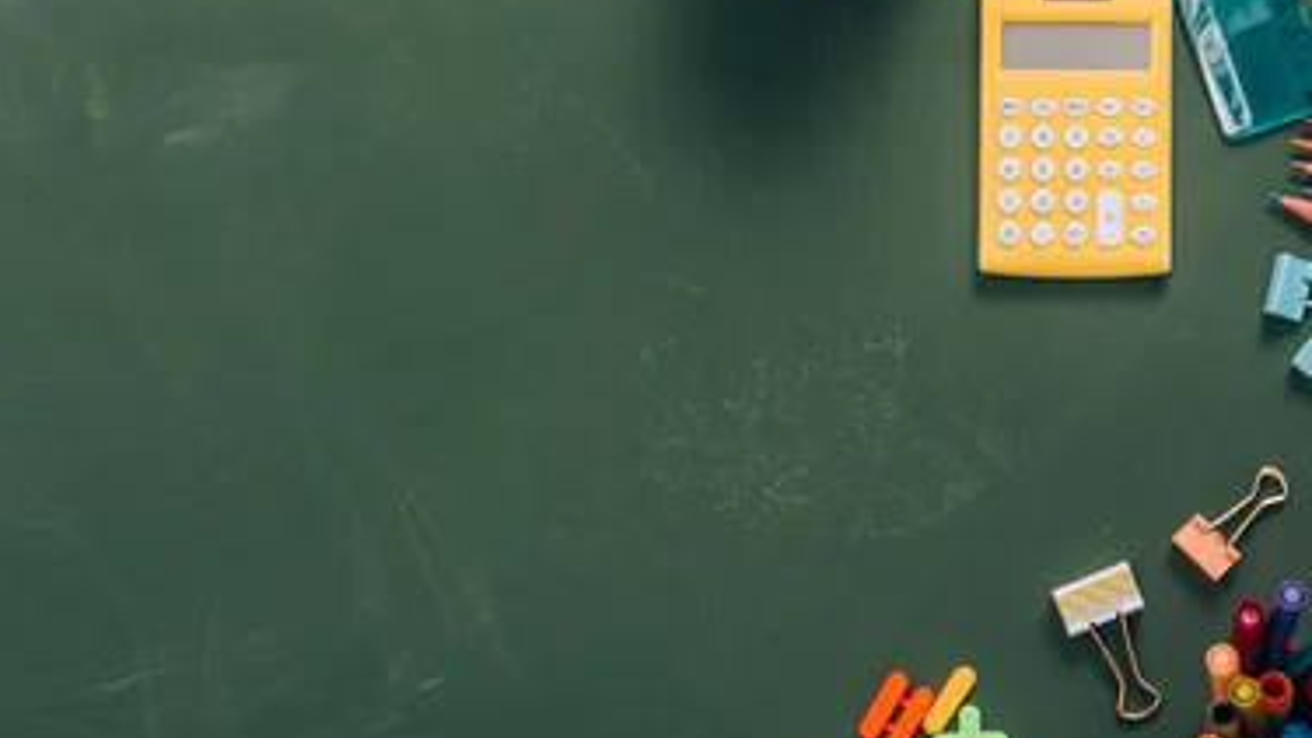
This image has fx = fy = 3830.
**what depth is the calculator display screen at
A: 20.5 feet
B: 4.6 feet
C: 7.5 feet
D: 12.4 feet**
B

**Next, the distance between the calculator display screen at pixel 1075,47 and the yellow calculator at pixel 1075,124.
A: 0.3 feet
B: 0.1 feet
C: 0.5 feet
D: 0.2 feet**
B

